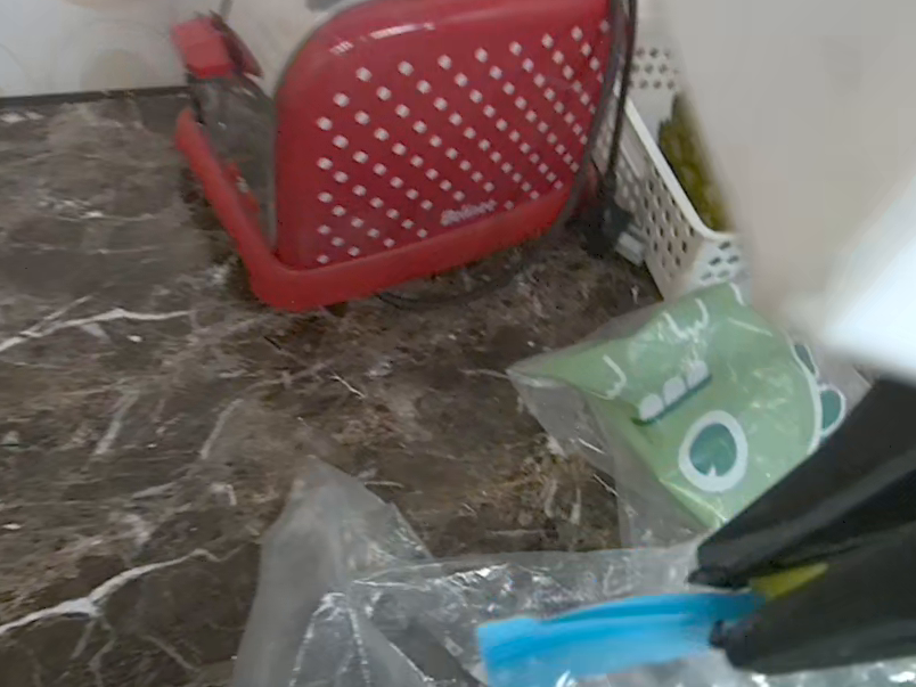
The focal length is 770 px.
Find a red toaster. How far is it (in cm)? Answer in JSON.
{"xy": [385, 129], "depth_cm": 42.4}
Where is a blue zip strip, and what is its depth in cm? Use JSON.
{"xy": [636, 631], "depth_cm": 13.0}
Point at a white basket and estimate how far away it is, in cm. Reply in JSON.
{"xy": [696, 256], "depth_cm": 52.5}
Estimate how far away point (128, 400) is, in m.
0.440
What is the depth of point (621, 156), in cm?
59.0
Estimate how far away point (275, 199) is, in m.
0.441
